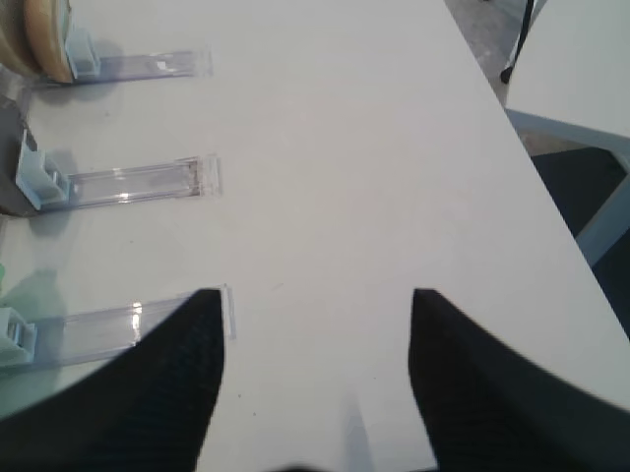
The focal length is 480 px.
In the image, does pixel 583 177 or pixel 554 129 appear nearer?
pixel 554 129

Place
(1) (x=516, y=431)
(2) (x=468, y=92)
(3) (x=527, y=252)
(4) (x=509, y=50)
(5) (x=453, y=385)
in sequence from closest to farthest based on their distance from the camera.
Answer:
(1) (x=516, y=431)
(5) (x=453, y=385)
(3) (x=527, y=252)
(2) (x=468, y=92)
(4) (x=509, y=50)

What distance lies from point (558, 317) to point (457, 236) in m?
0.090

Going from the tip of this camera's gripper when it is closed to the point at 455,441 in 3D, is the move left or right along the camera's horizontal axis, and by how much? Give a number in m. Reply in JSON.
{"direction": "right", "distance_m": 0.026}

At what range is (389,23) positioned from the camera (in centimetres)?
53.7

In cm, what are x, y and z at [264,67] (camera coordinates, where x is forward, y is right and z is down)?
(48.6, -5.4, -15.5)

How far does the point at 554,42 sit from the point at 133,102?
541 mm

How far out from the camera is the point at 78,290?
34.1cm

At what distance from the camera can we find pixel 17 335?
0.297 metres

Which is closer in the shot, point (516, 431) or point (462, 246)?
point (516, 431)

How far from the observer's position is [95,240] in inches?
14.34

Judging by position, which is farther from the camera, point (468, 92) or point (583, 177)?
point (583, 177)

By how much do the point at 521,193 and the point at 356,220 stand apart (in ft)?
0.468

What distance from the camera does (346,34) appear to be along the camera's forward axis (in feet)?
1.712

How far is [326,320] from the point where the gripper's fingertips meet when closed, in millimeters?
217

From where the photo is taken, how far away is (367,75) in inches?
19.07

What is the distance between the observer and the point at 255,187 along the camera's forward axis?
39.9 cm

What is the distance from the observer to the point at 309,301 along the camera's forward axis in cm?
34.2

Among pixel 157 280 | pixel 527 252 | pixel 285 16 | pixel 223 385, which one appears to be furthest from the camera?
pixel 285 16

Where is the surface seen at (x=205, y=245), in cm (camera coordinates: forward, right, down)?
(36.6, -8.6, 1.9)

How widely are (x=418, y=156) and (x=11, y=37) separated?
1.141ft

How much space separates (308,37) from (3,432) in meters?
0.507

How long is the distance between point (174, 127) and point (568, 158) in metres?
1.329

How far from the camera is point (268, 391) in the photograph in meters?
0.306

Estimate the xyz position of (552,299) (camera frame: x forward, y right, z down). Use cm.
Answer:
(35.0, 17.0, 5.7)

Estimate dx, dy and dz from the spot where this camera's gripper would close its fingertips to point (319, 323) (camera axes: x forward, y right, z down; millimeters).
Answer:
(211, 2, 46)

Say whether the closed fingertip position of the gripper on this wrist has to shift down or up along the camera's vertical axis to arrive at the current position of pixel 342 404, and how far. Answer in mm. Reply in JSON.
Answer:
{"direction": "down", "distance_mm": 90}
